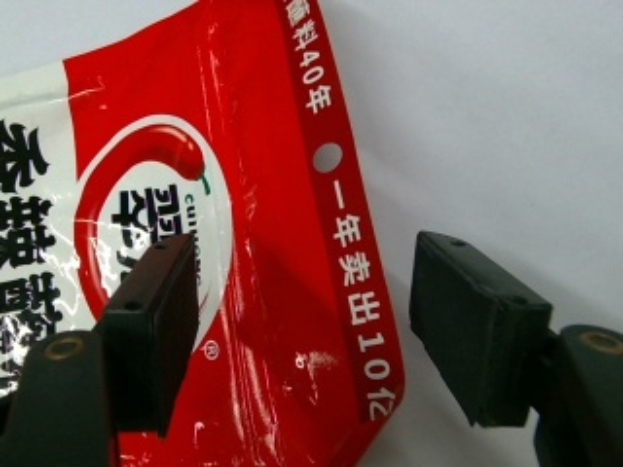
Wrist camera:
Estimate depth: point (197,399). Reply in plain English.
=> As far as I can tell, point (197,399) is 0.115 meters from the camera.
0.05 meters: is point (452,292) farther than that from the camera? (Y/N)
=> Y
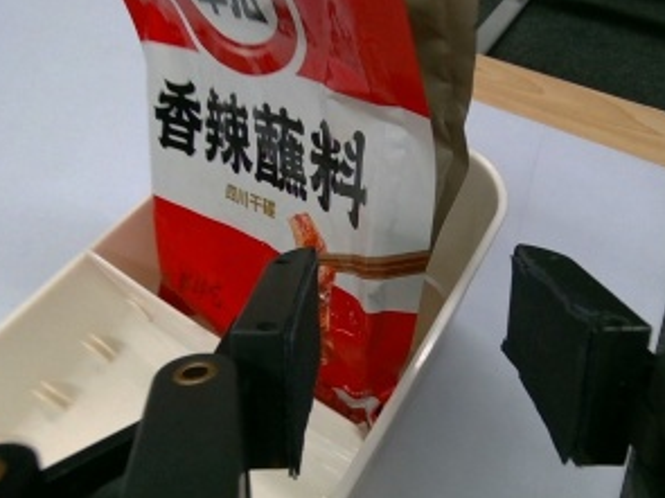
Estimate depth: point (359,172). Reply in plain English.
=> As far as I can tell, point (359,172) is 0.131 meters from the camera.
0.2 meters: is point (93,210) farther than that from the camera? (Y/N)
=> Y
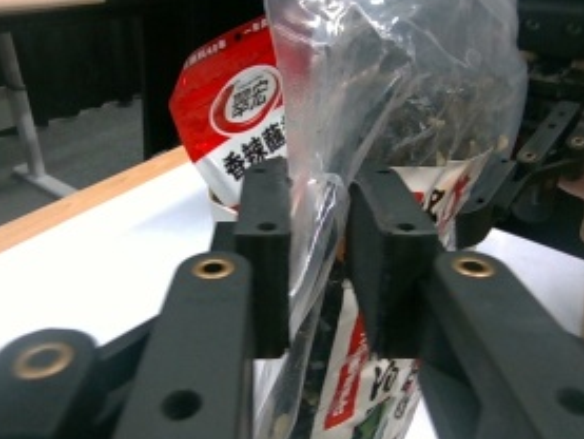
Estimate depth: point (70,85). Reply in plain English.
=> As far as I can tell, point (70,85) is 2.325 meters from the camera.
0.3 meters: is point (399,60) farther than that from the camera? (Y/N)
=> N
